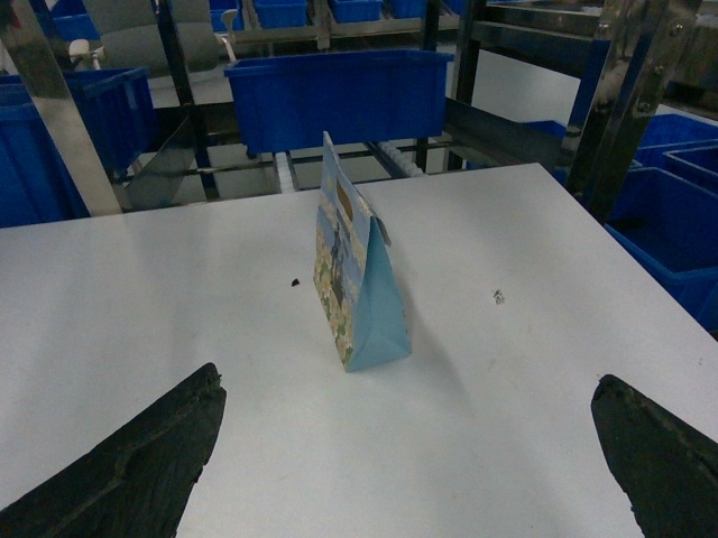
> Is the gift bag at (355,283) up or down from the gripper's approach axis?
The gripper should go down.
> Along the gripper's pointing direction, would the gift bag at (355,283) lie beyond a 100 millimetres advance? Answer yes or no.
yes
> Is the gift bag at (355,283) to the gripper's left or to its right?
Confirmed: left.
